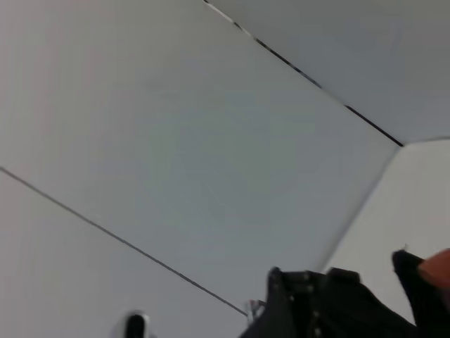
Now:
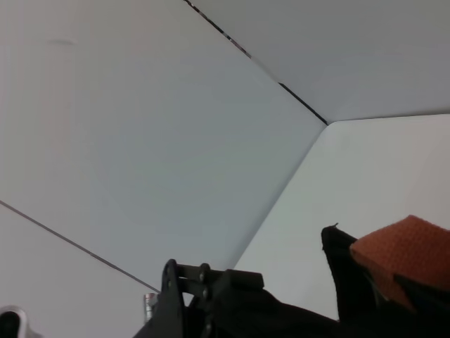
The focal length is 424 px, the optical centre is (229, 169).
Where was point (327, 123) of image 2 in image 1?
[402, 145]
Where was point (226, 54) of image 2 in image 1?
[297, 85]
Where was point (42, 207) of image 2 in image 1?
[139, 230]
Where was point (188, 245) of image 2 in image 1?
[268, 266]
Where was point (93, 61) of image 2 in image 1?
[179, 101]
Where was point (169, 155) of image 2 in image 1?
[247, 181]
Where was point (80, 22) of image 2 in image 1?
[169, 68]
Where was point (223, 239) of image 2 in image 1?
[301, 261]
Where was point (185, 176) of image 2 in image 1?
[263, 200]
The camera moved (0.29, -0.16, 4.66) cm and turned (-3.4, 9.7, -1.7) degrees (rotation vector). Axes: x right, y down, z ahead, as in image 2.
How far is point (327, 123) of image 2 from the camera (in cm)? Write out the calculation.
Match in image 1: (402, 145)
Lens distortion: small
Without the rotation = (402, 145) rotated by (3.4, -9.7, 1.7) degrees = (325, 125)
Disparity in x = 325 − 327 = -2 px, too small to triangulate
Depth by eye ≈ 75.6 cm
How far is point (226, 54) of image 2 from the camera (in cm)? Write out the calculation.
Match in image 1: (297, 85)
Lens distortion: small
Without the rotation = (297, 85) rotated by (3.4, -9.7, 1.7) degrees = (228, 61)
Disparity in y = 61 − 54 = 7 px, too small to triangulate
Depth by eye ≈ 67.4 cm
